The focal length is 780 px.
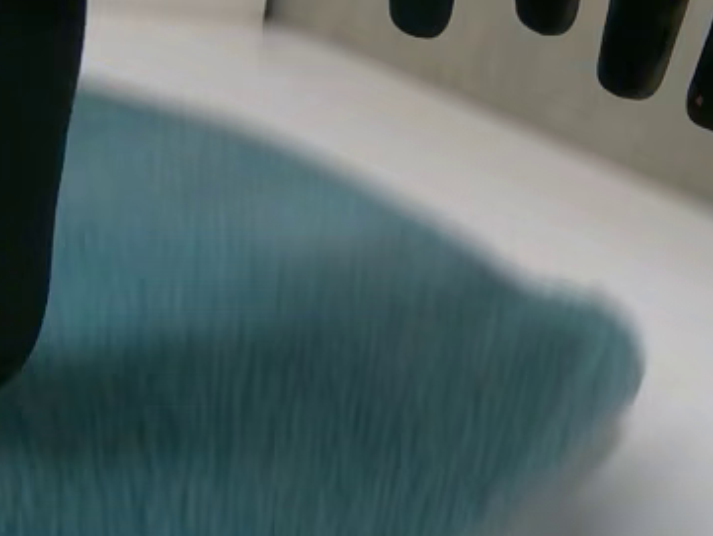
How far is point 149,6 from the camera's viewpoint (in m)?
0.773

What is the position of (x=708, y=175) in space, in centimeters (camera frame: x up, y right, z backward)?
(7.2, 27.1, -59.0)

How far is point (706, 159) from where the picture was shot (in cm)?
59.0

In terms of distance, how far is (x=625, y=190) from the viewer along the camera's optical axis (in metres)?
0.593

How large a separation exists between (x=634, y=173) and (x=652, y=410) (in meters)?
0.382

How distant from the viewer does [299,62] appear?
72.8cm

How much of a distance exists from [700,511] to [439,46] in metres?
0.582

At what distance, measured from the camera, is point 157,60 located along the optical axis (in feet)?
2.053

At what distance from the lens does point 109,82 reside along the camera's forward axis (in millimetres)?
540

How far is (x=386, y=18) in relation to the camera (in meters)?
0.784

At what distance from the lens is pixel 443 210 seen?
46.1 centimetres

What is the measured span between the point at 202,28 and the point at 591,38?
36.8cm

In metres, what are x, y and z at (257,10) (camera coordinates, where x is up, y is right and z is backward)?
(0.280, -0.107, -0.868)

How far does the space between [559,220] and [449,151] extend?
120 mm

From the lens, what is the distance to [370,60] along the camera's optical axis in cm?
80.5

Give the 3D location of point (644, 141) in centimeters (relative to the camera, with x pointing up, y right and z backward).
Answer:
(10.2, 23.2, -62.0)

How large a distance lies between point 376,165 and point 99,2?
0.379 m
